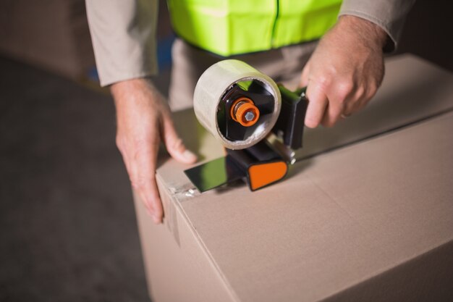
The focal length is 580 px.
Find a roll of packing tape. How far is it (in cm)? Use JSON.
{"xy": [219, 101], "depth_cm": 69.3}
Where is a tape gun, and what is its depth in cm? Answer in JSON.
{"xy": [247, 126], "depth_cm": 72.7}
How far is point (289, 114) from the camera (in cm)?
75.9
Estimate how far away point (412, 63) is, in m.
1.06
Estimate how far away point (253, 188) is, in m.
0.76
